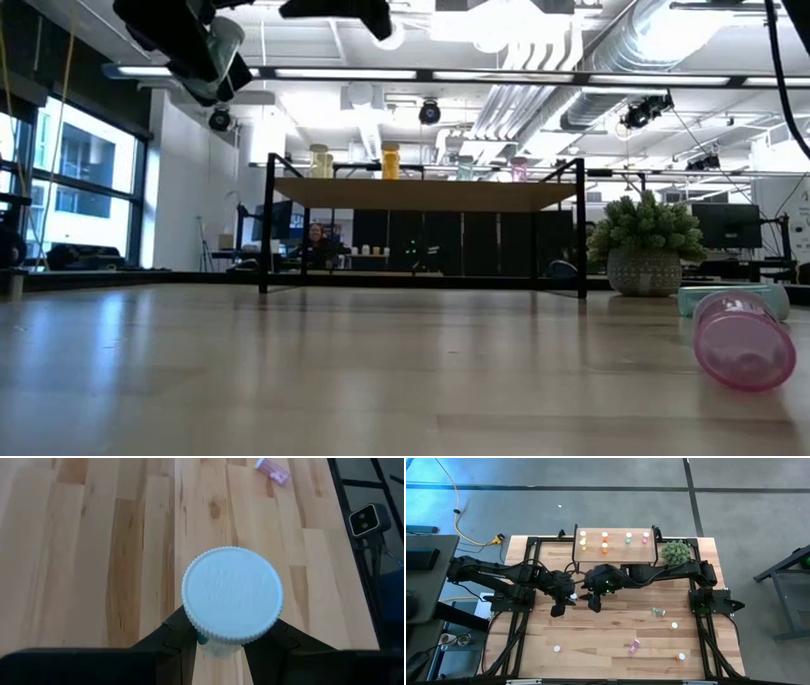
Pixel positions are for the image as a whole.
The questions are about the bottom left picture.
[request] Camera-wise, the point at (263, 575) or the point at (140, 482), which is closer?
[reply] point at (263, 575)
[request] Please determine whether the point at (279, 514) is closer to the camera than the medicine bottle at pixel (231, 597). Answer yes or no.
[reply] no
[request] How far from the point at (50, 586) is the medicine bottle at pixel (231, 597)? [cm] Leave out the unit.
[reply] 27.4
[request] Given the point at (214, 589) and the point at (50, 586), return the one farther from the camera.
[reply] point at (50, 586)
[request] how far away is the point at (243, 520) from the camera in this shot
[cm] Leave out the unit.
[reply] 33.6
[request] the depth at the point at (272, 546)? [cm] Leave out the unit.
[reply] 33.5
